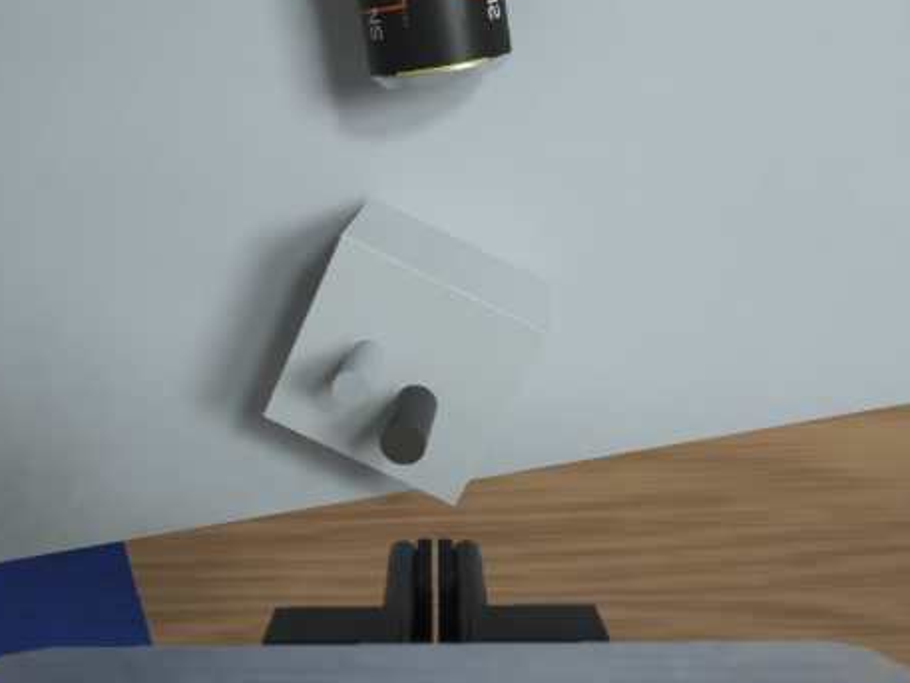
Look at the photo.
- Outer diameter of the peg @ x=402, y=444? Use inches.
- about 0.7 inches
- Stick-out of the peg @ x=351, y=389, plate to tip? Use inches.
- about 1.1 inches
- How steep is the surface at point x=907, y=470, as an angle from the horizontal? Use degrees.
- about 0 deg
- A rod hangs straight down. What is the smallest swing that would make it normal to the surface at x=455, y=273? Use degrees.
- about 90 deg
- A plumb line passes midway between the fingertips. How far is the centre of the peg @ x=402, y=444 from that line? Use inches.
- about 3.1 inches
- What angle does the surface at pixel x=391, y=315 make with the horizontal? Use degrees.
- about 0 deg
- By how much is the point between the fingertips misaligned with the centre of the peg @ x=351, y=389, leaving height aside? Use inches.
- about 3.0 inches
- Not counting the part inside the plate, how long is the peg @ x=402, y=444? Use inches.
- about 1.3 inches
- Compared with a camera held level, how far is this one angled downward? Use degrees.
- about 66 deg
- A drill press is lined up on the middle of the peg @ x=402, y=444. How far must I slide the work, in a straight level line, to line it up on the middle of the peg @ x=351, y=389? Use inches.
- about 1.1 inches
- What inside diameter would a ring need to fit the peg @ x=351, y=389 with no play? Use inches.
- about 0.5 inches
